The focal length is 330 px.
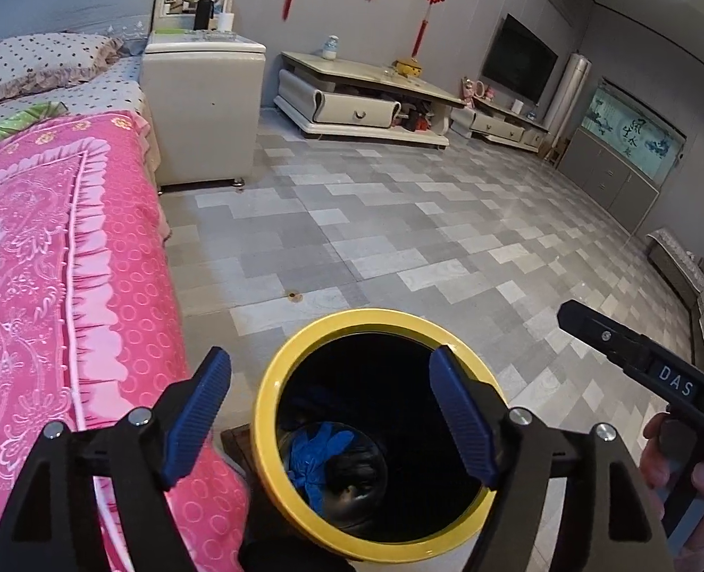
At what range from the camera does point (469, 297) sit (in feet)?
3.968

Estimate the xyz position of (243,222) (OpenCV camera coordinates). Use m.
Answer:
(-0.398, -0.231, 1.144)

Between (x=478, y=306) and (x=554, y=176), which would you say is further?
(x=554, y=176)

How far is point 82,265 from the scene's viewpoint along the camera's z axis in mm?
240

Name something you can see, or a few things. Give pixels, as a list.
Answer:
- bed [37, 249]

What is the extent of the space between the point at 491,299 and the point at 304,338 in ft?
3.611

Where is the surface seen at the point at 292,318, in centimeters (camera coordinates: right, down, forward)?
(-16.9, 9.3, 91.6)

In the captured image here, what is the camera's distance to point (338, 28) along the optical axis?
1911 millimetres

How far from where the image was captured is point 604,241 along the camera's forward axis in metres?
2.424

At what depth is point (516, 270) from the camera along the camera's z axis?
1.467 metres

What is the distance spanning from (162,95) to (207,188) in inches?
18.30

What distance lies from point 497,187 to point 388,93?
106.6cm

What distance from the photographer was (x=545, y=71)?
3.170 m

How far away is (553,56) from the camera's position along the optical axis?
3.010 m

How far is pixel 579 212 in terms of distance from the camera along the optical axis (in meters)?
2.744

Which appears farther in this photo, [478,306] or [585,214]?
[585,214]

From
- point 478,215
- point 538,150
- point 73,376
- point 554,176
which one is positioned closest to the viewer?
point 73,376

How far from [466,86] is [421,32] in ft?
2.983
